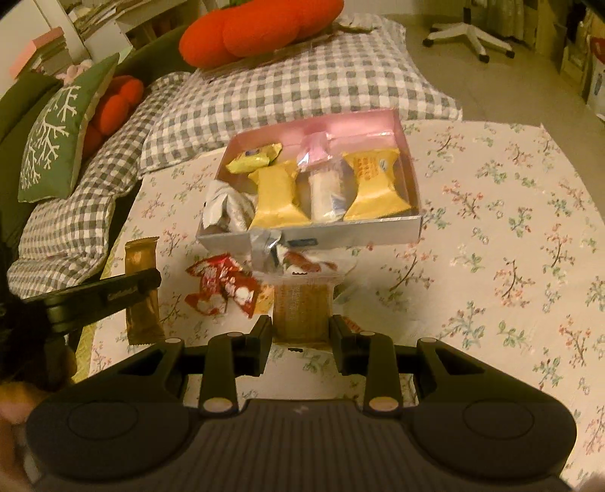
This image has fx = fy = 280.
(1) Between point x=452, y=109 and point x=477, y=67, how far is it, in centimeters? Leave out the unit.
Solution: 118.8
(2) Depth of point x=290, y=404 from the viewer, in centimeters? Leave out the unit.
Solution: 5.7
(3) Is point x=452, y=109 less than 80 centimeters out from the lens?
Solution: Yes.
